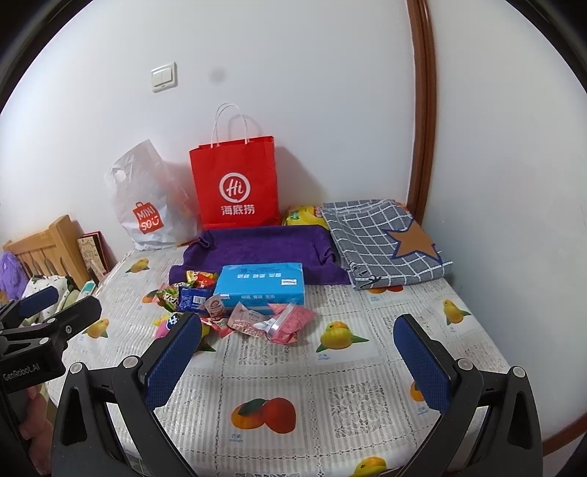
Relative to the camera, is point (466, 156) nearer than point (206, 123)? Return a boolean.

True

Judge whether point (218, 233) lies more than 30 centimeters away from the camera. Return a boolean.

True

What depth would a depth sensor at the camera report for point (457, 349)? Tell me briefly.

Roughly 28.6 centimeters from the viewpoint.

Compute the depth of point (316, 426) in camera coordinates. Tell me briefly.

21.7 centimeters or so.

